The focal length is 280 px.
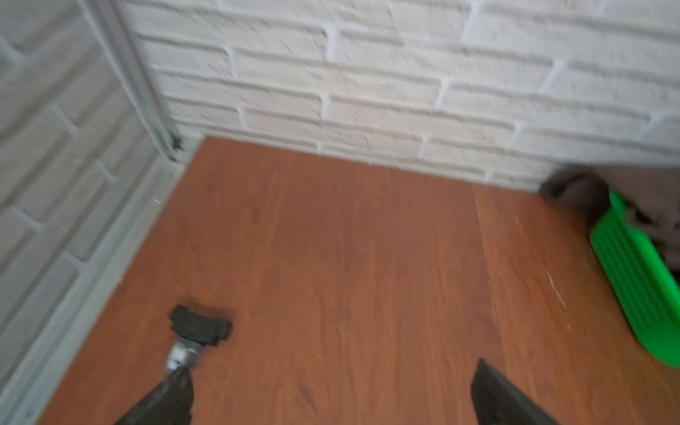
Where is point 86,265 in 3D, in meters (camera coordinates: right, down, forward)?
(-0.375, 0.072, 0.411)

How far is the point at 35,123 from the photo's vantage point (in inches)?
12.45

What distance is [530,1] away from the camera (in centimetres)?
32.8

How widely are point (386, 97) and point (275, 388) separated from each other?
15.92 inches

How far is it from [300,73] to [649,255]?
530 millimetres

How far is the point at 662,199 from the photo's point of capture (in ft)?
1.369

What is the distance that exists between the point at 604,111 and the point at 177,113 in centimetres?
69.1

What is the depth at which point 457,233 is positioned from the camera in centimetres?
47.3

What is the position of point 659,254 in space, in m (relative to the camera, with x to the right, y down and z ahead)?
(0.435, 0.053, 0.391)

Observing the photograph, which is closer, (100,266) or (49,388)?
(49,388)

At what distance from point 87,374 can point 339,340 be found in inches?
11.49

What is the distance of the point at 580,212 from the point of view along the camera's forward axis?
523mm

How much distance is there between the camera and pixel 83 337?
362 millimetres

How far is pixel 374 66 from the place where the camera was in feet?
1.334

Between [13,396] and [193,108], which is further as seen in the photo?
[193,108]

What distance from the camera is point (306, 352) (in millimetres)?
352

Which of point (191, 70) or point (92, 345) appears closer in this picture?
point (92, 345)

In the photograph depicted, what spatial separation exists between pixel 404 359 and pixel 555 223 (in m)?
0.366

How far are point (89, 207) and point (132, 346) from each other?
0.669 feet

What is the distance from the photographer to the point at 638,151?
455 mm

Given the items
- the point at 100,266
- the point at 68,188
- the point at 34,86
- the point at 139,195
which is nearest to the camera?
the point at 34,86

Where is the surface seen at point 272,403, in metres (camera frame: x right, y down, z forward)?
(-0.077, 0.202, 0.320)

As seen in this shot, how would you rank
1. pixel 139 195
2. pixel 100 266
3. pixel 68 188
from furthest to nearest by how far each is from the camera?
pixel 139 195
pixel 100 266
pixel 68 188
